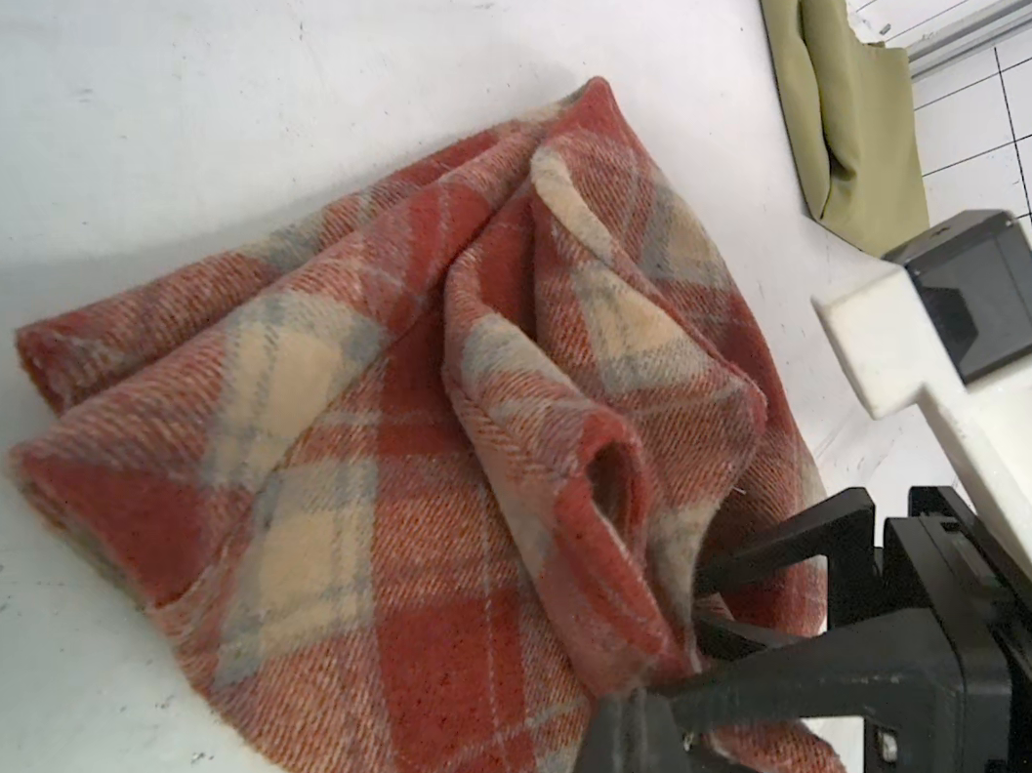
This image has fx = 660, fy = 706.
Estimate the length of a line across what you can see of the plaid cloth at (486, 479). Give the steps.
Physical size ~ 21.0 cm
Opposite edges: (187, 677), (747, 308)
Apparent size = sqrt((747 - 187)**2 + (677 - 308)**2) = 671 px
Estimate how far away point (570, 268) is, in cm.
20.7
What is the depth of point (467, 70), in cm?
24.0
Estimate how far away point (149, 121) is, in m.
0.159
